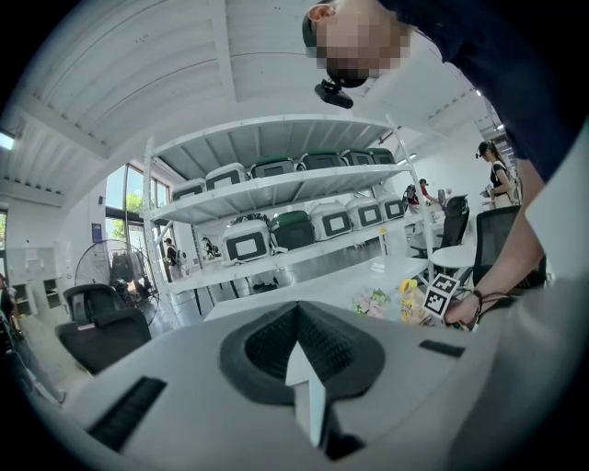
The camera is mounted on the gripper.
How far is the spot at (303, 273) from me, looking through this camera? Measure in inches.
117.0

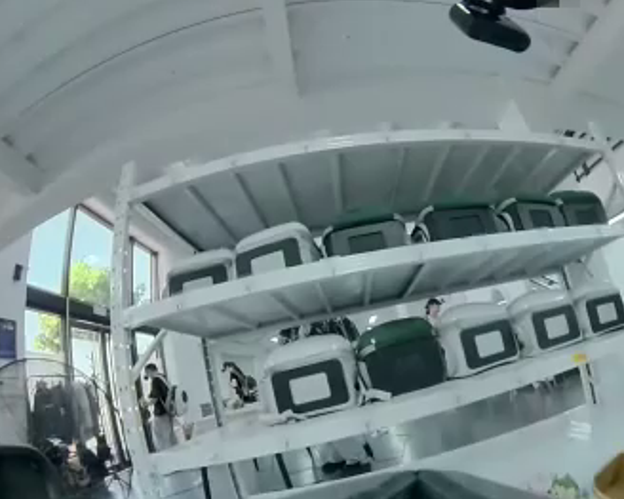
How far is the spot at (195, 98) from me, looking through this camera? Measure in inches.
71.4

